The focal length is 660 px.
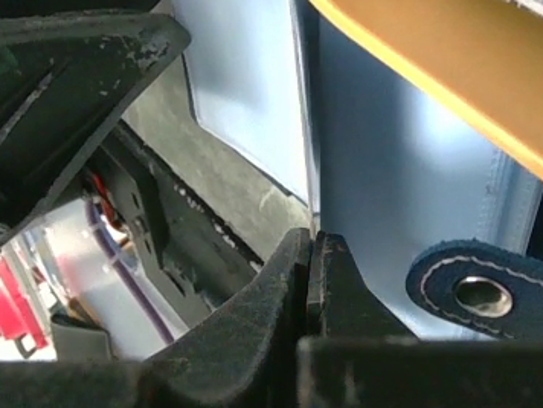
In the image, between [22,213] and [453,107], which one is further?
[22,213]

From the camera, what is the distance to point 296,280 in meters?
0.114

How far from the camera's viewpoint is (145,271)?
43.5 cm

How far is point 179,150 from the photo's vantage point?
30.1cm

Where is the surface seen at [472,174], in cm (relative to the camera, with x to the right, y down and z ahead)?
(4.3, -0.6, 13.7)

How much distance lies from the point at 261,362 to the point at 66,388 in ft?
0.147

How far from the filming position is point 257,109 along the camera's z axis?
0.205 m

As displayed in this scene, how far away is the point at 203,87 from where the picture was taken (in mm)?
235

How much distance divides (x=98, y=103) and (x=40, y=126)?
0.058 ft

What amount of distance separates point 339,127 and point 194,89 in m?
0.089

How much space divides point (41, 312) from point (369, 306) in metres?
1.402

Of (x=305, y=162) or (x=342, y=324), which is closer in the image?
(x=342, y=324)

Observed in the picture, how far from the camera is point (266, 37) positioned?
181 millimetres

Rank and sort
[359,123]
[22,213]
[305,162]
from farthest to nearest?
[22,213] > [305,162] > [359,123]

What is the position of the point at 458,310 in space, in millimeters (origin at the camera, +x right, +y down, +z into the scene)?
(32, 18, 112)

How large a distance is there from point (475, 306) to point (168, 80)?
0.636 ft

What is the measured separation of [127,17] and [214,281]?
16.7 centimetres

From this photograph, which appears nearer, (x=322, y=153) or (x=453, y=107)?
(x=453, y=107)

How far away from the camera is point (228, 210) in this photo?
11.12 inches

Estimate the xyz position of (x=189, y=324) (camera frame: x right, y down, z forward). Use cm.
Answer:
(-4.8, 7.2, 41.3)

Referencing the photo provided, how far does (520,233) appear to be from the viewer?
4.97 inches

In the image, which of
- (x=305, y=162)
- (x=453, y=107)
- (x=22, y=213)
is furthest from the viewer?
(x=22, y=213)

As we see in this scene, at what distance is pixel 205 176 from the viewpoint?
288 mm
